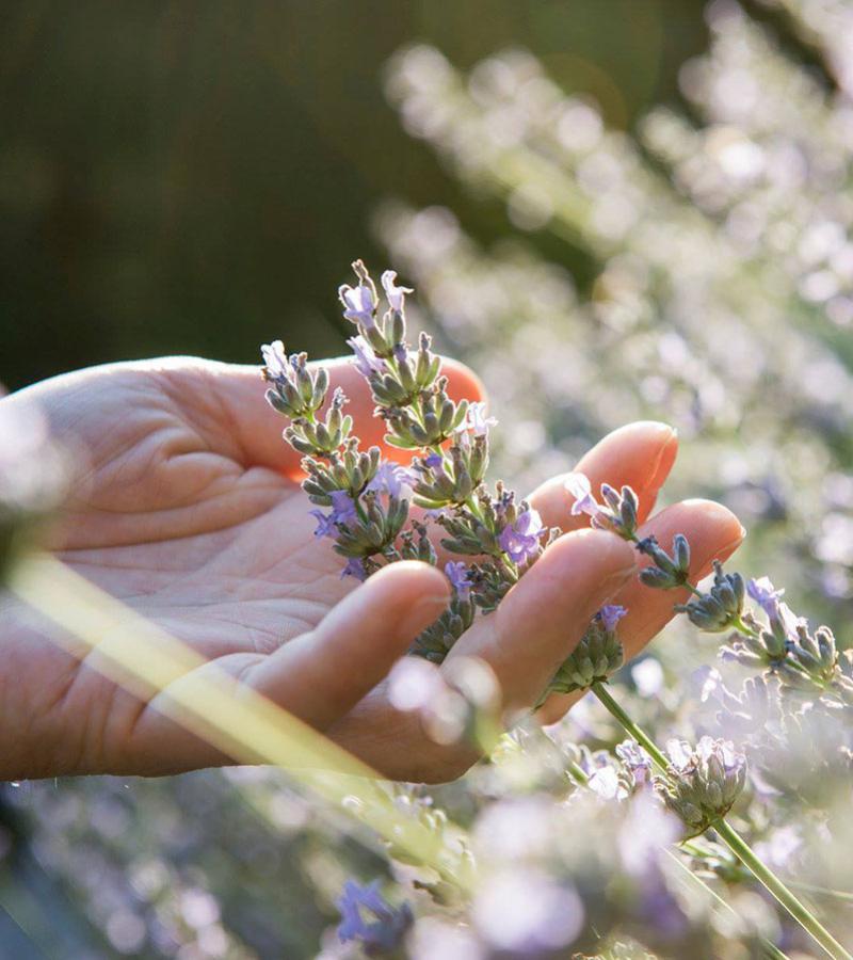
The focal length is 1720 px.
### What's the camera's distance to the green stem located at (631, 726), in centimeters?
It's roughly 30.0 centimeters from the lens.

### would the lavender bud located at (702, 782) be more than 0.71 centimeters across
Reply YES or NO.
YES

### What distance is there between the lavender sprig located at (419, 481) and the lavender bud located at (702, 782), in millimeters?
Around 77 millimeters.

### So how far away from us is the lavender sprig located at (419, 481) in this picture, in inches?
About 12.8 inches.

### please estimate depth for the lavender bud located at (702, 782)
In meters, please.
The lavender bud located at (702, 782) sits about 0.297 meters away.

